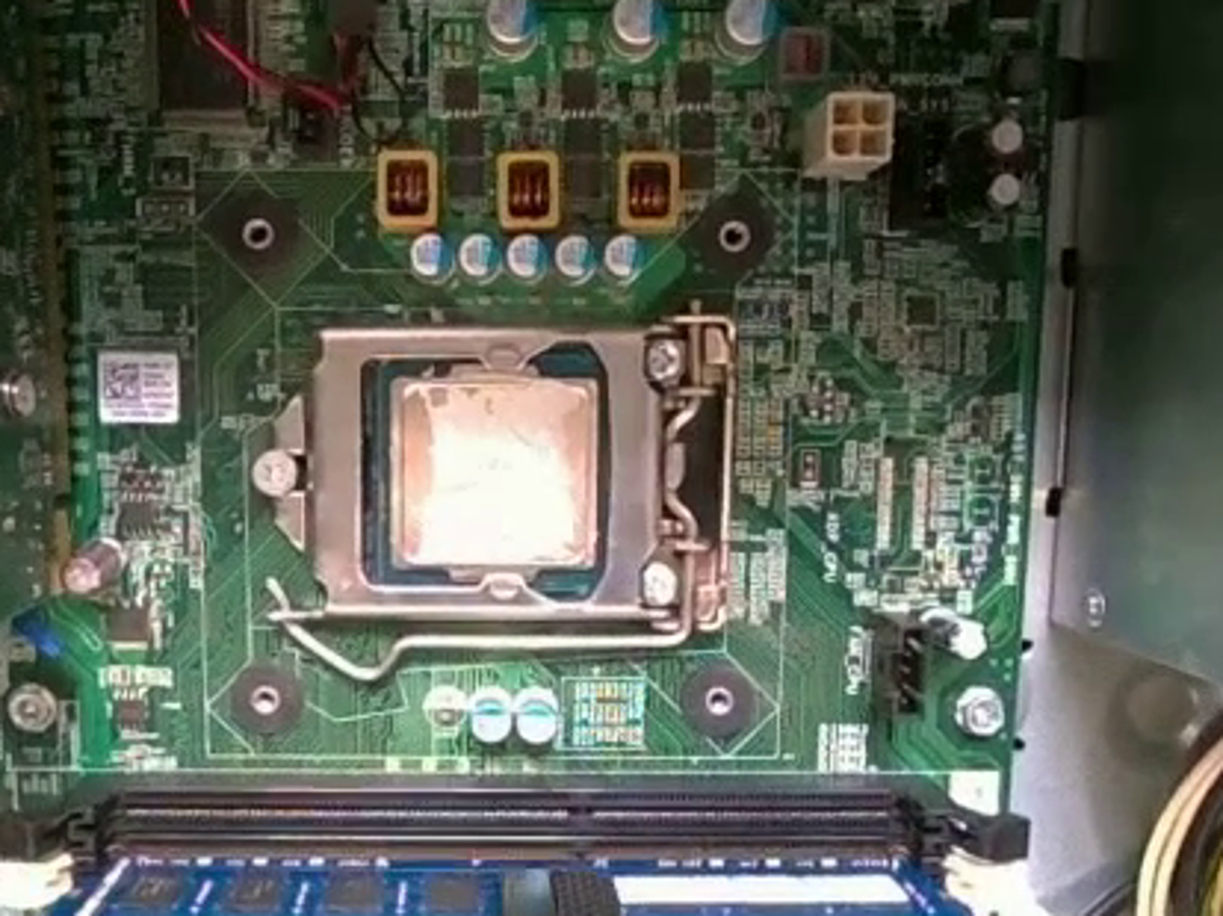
To slide the motherboard at pixel 358,311 to the horizontal centre of the photo, which way should it move, left or right?
[A] right
[B] left
A
To tow the motherboard at pixel 358,311 toward the nearer side edge of the picture, do you pull it right?
[A] no
[B] yes
A
